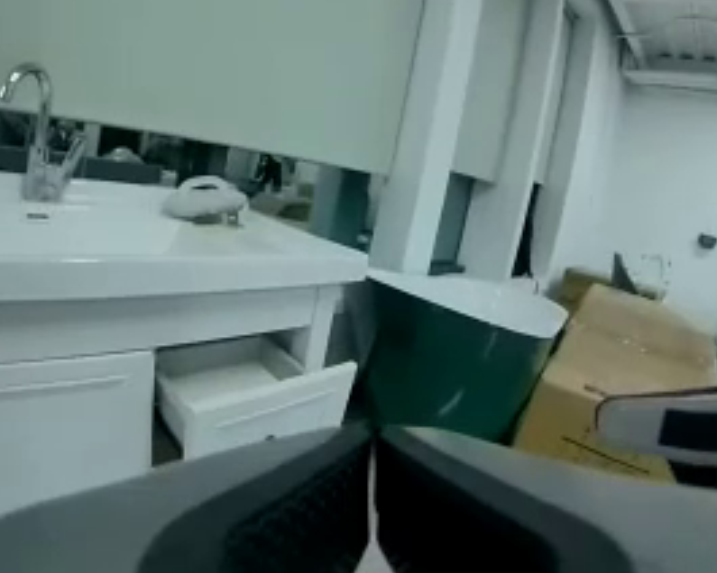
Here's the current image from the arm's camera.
Can the camera see the open drawer right now? -> Yes
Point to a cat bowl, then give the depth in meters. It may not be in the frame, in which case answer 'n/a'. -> n/a
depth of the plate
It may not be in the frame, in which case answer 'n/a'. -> n/a
